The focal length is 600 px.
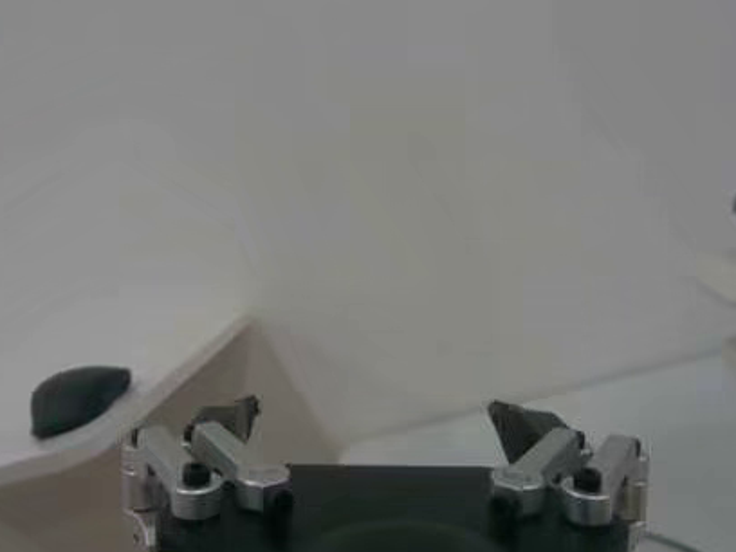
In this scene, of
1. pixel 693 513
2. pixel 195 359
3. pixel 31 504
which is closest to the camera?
pixel 693 513

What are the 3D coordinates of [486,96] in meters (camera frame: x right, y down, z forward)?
(0.127, -0.194, 0.640)

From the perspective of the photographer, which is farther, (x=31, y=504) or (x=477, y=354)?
(x=31, y=504)

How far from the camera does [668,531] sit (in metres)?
0.45

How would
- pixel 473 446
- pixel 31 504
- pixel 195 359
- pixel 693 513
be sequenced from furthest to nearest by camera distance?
pixel 31 504 > pixel 473 446 > pixel 195 359 > pixel 693 513

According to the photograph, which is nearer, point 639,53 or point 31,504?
point 639,53

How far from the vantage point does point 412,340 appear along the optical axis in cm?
72.4

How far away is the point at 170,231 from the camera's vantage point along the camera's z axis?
73.1 cm

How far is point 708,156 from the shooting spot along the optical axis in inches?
24.73

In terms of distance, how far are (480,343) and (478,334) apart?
0.038 ft

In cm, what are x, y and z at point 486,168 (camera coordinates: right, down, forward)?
(13.1, -11.9, 66.0)

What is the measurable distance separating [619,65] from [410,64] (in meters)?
0.22

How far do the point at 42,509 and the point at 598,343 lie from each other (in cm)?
81.8

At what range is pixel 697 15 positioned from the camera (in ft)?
1.95

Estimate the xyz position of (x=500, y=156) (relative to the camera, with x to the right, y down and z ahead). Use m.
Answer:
(0.146, -0.132, 0.655)

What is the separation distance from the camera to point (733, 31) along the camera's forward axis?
1.950ft

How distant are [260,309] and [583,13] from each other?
0.49m

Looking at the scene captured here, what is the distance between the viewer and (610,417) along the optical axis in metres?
0.62

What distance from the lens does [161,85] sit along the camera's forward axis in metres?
0.68

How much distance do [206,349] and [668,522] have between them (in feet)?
1.46

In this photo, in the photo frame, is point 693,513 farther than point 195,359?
No

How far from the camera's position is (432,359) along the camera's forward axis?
727 mm

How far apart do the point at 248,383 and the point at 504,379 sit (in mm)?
324
